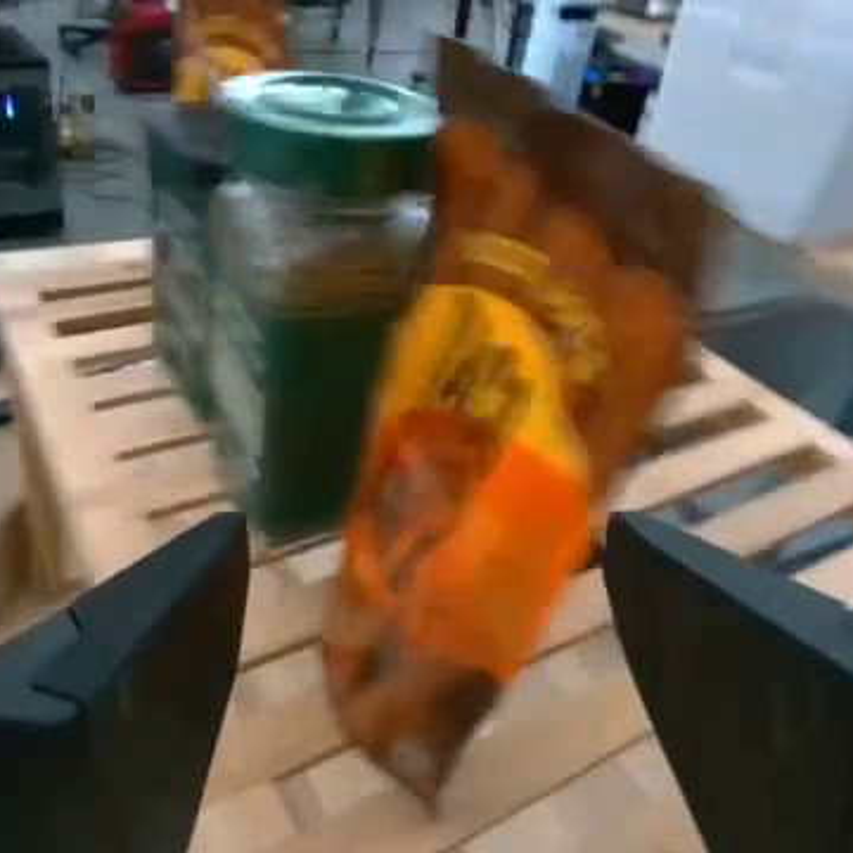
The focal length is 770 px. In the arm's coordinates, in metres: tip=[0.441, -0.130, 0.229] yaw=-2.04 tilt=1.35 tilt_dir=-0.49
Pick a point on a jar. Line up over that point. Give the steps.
Jar: at (302, 309)
Going straight down, the gripper lands at: (381, 812)
Offset right in the image ~ -0.022 m
Offset up in the image ~ 0.055 m
Image right, in the arm's axes = (cos(yaw), sin(yaw)) = (cos(-2.04), sin(-2.04)) = (-0.452, -0.892)
Image up, in the arm's axes = (-sin(yaw), cos(yaw)) = (0.892, -0.452)
Move = offset right * image right + offset up * image up = -0.022 * (-0.452, -0.892) + 0.055 * (0.892, -0.452) = (0.059, -0.005) m
New position = tip + move = (0.441, -0.130) + (0.059, -0.005) = (0.500, -0.135) m
Distance to move = sqrt(0.059**2 + (-0.005)**2) = 0.059 m
Lined up before the move (within 0.02 m)? 0.059 >= 0.02, so no
